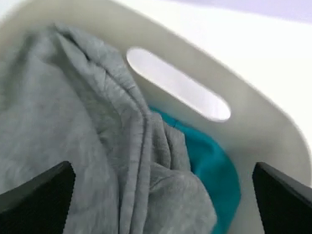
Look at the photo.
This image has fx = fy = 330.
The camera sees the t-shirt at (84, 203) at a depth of 16.0 cm.
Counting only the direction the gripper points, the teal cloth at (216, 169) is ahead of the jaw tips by 6.5 cm.
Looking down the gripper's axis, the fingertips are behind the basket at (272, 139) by 5.2 cm.
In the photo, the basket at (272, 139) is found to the right of the gripper.
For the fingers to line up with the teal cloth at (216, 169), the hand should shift 4.1 cm right.
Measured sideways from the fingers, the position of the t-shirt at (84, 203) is 3.9 cm left.
